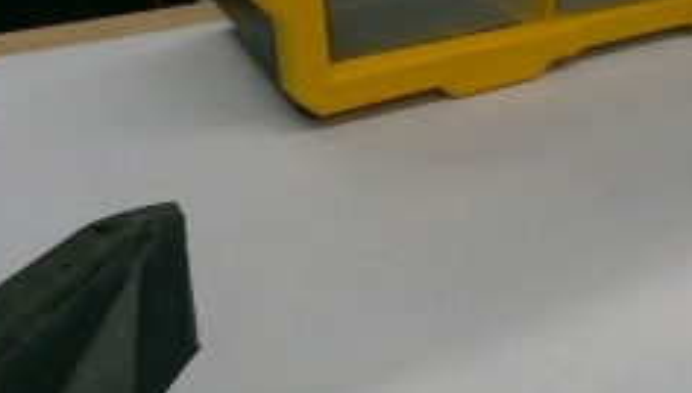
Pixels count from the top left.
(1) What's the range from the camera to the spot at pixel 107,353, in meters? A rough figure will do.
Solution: 0.07 meters.
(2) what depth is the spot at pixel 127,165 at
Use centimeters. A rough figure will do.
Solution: 27 centimeters.
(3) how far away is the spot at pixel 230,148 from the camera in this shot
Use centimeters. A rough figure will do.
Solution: 28 centimeters.
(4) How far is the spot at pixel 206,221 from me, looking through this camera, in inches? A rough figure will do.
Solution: 9 inches.
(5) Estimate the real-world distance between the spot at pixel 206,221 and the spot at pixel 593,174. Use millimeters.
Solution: 150 millimeters.
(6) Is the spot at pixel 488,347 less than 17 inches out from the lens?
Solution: Yes.
